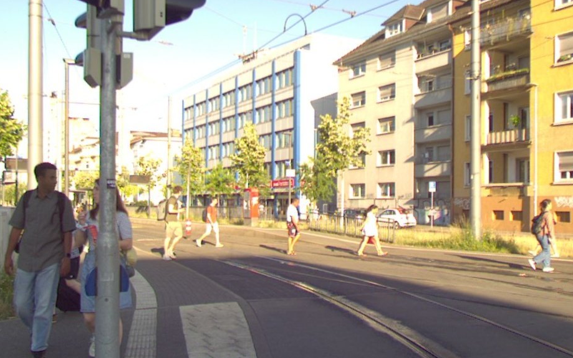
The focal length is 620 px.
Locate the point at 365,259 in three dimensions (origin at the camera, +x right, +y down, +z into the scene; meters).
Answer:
(2.04, 2.06, 16.15)

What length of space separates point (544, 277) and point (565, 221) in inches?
1017

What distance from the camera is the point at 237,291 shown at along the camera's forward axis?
9862 mm

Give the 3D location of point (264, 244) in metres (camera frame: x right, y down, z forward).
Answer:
(-0.80, 2.35, 22.74)

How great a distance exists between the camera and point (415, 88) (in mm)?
51247

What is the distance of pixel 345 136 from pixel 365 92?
94.7 feet

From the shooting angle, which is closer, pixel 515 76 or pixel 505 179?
pixel 515 76

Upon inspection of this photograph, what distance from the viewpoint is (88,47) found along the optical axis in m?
3.95

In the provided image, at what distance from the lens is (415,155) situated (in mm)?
51036

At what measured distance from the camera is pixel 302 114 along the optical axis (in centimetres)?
6738

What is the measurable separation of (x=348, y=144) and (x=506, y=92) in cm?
1619

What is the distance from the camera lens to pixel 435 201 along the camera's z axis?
48632mm

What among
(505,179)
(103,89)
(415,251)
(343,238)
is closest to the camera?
(103,89)

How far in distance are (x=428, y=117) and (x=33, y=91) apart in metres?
41.3

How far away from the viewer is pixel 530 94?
40304 millimetres

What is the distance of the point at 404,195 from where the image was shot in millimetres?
51619

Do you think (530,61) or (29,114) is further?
(530,61)

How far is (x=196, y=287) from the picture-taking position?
10.1m

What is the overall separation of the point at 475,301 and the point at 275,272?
5.00 m

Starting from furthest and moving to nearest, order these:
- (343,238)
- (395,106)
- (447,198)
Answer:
(395,106), (447,198), (343,238)

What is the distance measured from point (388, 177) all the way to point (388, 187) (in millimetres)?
953

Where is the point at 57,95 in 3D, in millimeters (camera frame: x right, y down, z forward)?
(-6199, -2202, 16726)

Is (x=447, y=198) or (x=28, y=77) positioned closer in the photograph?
(x=28, y=77)
